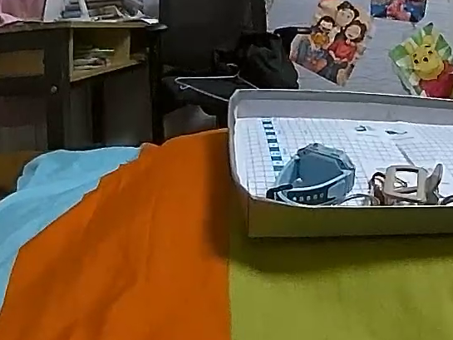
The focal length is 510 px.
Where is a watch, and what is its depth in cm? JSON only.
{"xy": [311, 180], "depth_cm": 44.7}
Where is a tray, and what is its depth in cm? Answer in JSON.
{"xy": [423, 222], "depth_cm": 40.8}
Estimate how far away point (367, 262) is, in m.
0.41
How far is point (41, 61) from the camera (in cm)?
109.8
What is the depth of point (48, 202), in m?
0.51
